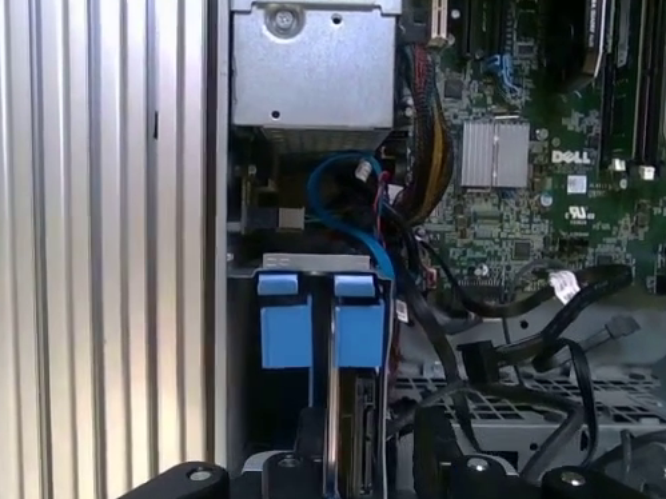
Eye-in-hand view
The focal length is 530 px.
Prompt: Check which of the point at [419, 102] and the disk at [357, 434] is farther from the camera.
Response: The point at [419, 102].

Prompt: Which one is less deep in the scene, the point at [16, 103] or the point at [439, 450]?
Response: The point at [439, 450].

Prompt: Which is at less depth: the point at [603, 276] or the point at [271, 16]?
Response: The point at [271, 16].

Prompt: What depth would a depth sensor at the camera report for the point at [214, 478]?
Response: 10.1 cm.

Prompt: I need the actual distance from the disk at [357, 434] to the point at [439, 450], not the on-screen one.
Response: 11.3 cm.

